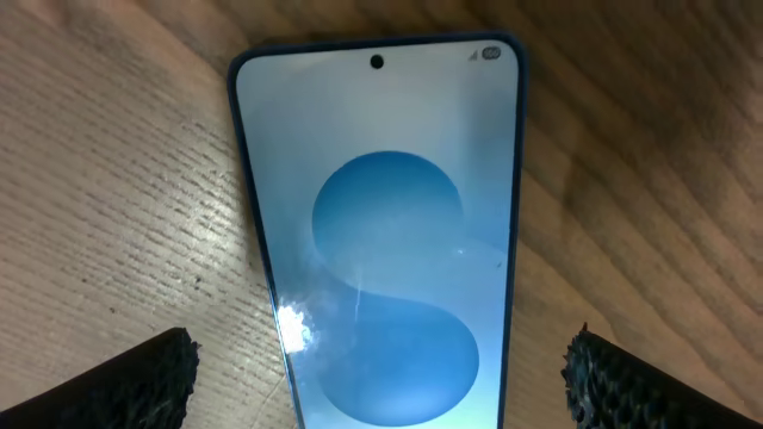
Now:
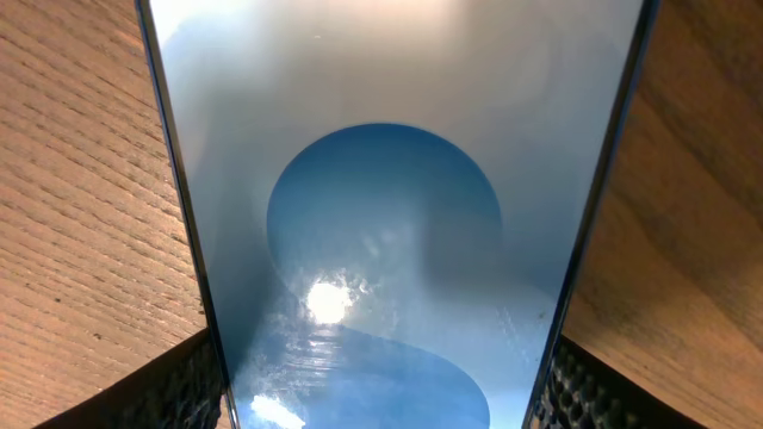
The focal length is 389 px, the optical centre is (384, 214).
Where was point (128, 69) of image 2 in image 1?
[161, 114]
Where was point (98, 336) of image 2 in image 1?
[112, 310]
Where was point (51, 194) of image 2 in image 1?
[93, 198]
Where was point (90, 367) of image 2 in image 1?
[100, 338]
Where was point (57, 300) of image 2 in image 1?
[84, 281]
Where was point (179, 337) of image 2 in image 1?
[177, 308]
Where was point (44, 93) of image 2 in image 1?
[101, 129]
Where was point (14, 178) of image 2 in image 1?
[68, 186]
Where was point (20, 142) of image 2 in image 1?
[78, 161]
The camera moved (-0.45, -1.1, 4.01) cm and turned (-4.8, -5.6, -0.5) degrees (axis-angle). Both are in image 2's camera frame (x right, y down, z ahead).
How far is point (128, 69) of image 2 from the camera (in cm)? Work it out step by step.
Same point in image 1: (161, 114)
Lens distortion: small
Without the rotation = (161, 114) rotated by (4.8, 5.6, 0.5) degrees = (205, 83)
Shift in x = 205 - 128 = 77 px
Pixels from centre = 205 - 384 = -179 px
Depth = (focal length * move right - pixels from centre * move ahead) / shift = (389 * (-0.45) - (-179) * 4.01) / 77 = (-175.05 - (-717.79)) / 77 = 542.74 / 77 = 7.0 cm
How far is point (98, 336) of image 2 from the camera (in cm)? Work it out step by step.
Same point in image 1: (112, 310)
Lens distortion: small
Without the rotation = (112, 310) rotated by (4.8, 5.6, 0.5) degrees = (168, 269)
Shift in x = 168 - 98 = 70 px
Pixels from centre = 168 - 384 = -216 px
Depth = (focal length * move right - pixels from centre * move ahead) / shift = (389 * (-0.45) - (-216) * 4.01) / 70 = (-175.05 - (-866.16)) / 70 = 691.11 / 70 = 9.9 cm
